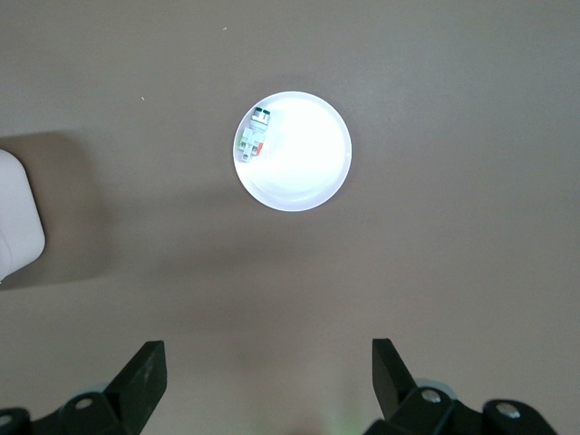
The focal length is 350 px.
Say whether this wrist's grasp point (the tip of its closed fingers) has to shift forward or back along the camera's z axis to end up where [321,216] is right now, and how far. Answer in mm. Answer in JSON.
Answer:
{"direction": "forward", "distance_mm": 419}

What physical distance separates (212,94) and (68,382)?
0.60 metres

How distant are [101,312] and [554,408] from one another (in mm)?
850

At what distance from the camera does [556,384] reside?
63.4 cm

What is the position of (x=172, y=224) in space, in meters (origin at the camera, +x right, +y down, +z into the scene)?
(-0.203, 0.009, 0.594)

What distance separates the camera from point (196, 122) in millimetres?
557

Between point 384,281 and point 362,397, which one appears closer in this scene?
point 384,281

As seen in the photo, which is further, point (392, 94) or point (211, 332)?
point (211, 332)

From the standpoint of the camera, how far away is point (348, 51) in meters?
0.53

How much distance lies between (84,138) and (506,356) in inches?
32.28

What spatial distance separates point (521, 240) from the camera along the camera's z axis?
0.58m

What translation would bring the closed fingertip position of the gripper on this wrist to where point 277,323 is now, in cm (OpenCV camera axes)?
(-1.5, 12.6, 46.2)

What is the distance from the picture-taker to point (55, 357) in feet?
2.15

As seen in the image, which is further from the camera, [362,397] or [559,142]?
[362,397]

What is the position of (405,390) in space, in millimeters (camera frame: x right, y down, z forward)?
(37, 56, 113)

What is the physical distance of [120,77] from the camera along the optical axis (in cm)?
54.6

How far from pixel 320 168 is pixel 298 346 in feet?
1.06

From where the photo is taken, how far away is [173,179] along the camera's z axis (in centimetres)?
57.8

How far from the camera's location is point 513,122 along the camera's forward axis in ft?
1.78

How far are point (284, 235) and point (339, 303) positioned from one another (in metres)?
0.15

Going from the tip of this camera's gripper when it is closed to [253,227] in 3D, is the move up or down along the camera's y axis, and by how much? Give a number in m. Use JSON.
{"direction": "up", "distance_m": 0.045}

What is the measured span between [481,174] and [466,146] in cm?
5.3

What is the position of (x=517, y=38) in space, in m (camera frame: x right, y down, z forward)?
(0.335, -0.269, 0.517)

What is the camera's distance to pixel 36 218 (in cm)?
57.8

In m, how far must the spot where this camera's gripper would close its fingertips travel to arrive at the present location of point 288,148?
0.43
